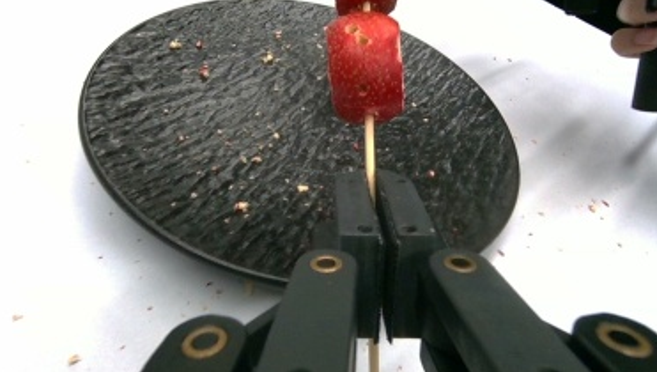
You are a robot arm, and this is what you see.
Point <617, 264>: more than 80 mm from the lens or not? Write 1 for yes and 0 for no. 1
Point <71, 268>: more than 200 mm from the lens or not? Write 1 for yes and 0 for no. 0
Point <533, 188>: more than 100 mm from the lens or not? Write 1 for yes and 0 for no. 1
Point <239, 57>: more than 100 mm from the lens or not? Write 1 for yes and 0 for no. 1
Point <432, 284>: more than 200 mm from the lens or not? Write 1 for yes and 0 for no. 0
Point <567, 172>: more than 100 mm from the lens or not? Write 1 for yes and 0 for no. 1
